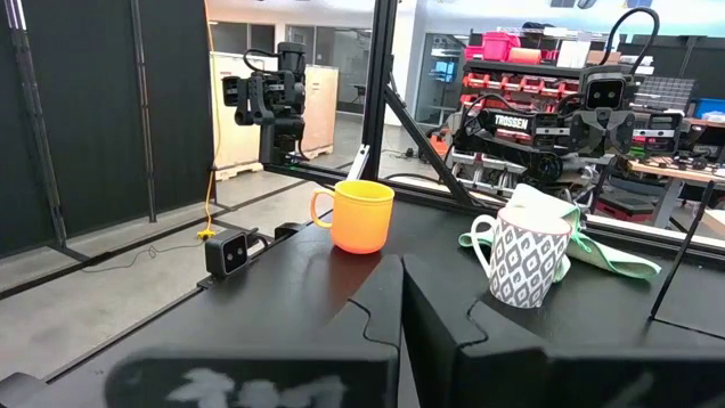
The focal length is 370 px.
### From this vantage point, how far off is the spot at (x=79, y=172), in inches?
79.9

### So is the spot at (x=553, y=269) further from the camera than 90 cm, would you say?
no

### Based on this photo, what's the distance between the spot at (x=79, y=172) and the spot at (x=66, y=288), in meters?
0.650

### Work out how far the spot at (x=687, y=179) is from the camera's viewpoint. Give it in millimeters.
2050

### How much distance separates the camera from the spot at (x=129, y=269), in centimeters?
200.7

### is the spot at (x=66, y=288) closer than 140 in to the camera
yes

